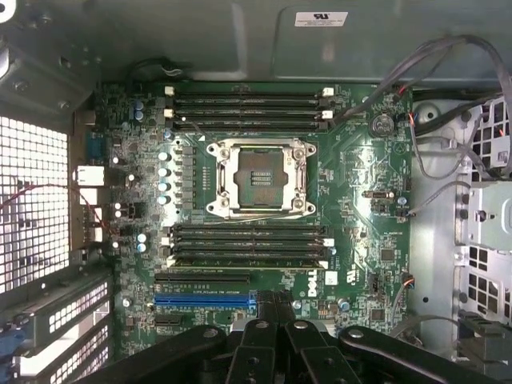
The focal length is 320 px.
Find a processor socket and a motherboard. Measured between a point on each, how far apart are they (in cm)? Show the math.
Processor socket: at (260, 171), depth ≈ 29.8 cm
Motherboard: at (244, 196), depth ≈ 29.8 cm
Difference in the image plane ≈ 2.8 cm
Depth difference = 29.8 - 29.8 = 0.0 cm
Distance = sqrt(difference in the image plane^2 + depth difference^2) = sqrt(2.8^2 + 0.0^2) = 2.8 cm
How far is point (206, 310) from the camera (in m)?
0.30
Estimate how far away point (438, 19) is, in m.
0.19
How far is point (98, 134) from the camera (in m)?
0.30
